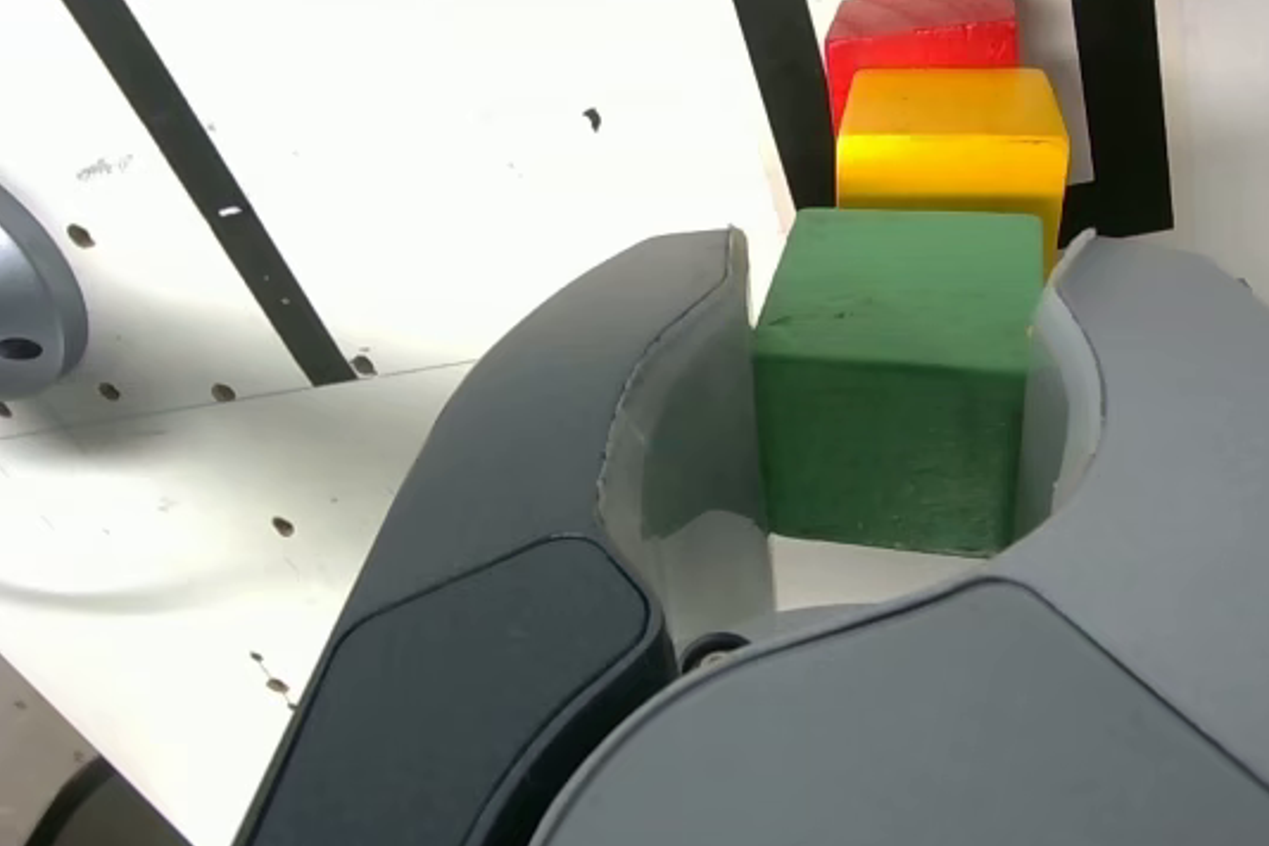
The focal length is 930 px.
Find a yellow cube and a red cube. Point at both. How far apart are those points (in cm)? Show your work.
Yellow cube: at (930, 136), depth ≈ 16.2 cm
Red cube: at (944, 27), depth ≈ 19.4 cm
Difference across the image ≈ 3.1 cm
Depth difference = 19.4 - 16.2 = 3.2 cm
Straight-line distance = √(difference across the image² + depth difference²) = √(3.1² + 3.2²) = 4.5 cm
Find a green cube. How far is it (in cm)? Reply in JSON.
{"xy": [892, 348], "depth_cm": 12.1}
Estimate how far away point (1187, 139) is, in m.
0.233
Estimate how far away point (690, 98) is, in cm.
25.0
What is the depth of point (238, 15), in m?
0.259
